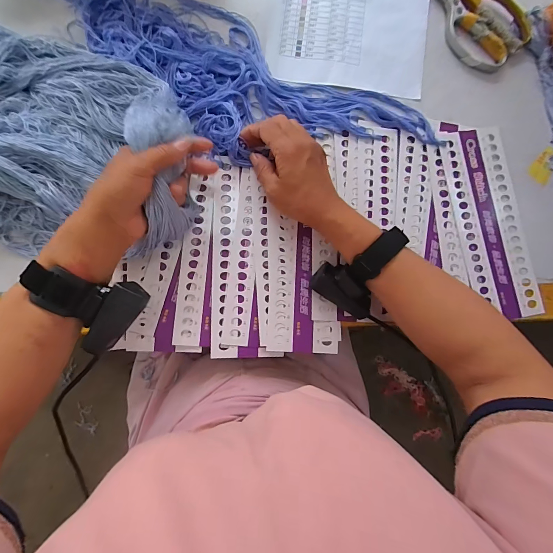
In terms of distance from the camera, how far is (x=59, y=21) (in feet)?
1.138

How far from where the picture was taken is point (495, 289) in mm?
399

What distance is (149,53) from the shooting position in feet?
1.097

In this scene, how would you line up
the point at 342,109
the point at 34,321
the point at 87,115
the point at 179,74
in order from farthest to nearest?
the point at 342,109
the point at 179,74
the point at 87,115
the point at 34,321

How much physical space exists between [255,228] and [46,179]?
239 mm

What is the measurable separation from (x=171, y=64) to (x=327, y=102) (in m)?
0.199

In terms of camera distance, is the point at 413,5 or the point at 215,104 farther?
the point at 413,5

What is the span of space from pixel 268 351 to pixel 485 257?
0.965 feet

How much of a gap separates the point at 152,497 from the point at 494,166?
0.499 meters

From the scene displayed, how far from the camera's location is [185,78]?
344 millimetres

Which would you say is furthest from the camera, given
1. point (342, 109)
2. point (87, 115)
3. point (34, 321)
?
point (342, 109)

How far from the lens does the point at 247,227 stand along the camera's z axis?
0.367m

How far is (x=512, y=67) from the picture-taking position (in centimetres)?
41.1

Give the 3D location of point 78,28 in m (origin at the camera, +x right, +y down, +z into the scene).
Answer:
(-0.256, -0.321, 0.351)

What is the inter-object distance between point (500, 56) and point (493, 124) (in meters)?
0.093

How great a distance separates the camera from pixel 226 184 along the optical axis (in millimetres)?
365

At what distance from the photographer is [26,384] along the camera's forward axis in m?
0.252

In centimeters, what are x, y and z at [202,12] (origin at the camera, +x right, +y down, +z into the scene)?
(-9.8, -34.7, 36.4)

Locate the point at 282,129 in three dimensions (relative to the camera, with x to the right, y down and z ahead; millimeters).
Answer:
(6, -165, 328)

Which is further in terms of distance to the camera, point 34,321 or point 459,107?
point 459,107

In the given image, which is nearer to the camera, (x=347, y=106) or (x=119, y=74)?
(x=119, y=74)

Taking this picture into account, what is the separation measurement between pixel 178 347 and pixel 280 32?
0.423 meters

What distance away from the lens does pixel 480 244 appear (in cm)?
39.8
